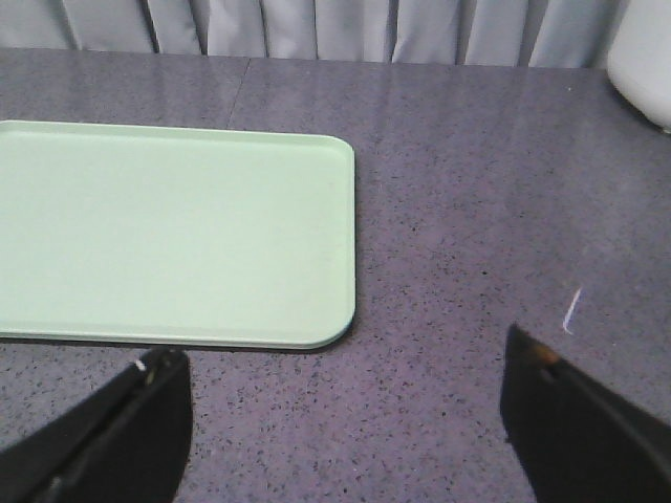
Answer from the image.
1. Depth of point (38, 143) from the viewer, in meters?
0.501
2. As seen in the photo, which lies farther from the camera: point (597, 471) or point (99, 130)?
point (99, 130)
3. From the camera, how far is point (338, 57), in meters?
0.697
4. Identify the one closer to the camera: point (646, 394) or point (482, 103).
point (646, 394)
